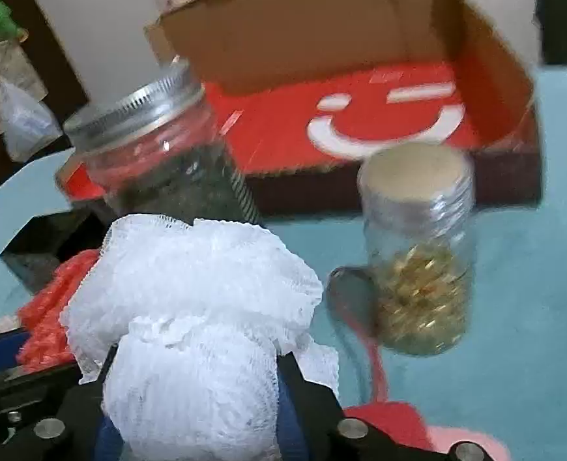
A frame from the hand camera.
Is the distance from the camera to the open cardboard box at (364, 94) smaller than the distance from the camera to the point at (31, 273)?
no
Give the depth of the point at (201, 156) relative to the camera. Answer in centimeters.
14.3
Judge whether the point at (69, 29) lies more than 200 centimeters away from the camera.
no
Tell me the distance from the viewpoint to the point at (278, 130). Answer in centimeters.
36.7
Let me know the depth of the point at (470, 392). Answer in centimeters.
13.8
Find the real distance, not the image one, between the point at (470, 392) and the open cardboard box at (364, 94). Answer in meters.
0.313
